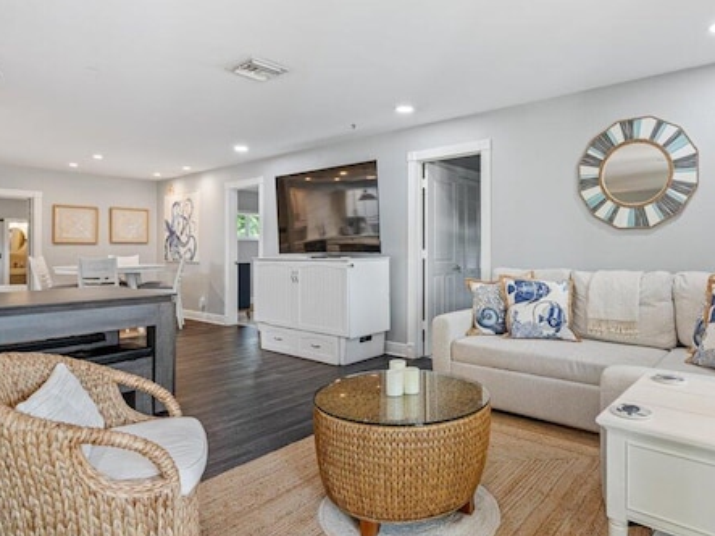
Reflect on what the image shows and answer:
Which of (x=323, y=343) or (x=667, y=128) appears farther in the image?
(x=323, y=343)

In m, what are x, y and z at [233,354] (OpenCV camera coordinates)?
(-1.27, 0.90, 5.10)

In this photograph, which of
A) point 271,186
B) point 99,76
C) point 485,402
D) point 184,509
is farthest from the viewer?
point 271,186

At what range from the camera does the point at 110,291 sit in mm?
3199

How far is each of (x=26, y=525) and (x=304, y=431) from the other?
165 centimetres

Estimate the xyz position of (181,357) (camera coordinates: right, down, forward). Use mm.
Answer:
(-1745, 899, 4992)

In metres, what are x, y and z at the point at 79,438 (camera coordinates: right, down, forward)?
(-0.73, 0.45, 1.34)

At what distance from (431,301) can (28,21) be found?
371 centimetres

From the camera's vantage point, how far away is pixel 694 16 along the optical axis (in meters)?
2.29

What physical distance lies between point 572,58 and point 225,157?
4661mm

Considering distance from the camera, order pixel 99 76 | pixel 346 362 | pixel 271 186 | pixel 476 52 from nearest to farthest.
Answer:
pixel 476 52
pixel 99 76
pixel 346 362
pixel 271 186

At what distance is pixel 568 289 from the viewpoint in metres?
3.15

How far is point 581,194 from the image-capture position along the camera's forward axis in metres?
3.47

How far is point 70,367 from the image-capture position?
189cm

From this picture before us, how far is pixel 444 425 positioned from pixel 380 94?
278cm

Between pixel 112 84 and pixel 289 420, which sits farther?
pixel 112 84

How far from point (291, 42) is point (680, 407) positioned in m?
2.68

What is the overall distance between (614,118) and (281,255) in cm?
391

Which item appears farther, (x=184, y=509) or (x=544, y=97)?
(x=544, y=97)

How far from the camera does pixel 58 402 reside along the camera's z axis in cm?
164

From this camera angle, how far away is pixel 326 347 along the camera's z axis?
15.2 ft

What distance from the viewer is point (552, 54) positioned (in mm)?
2834

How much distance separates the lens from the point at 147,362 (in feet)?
9.75
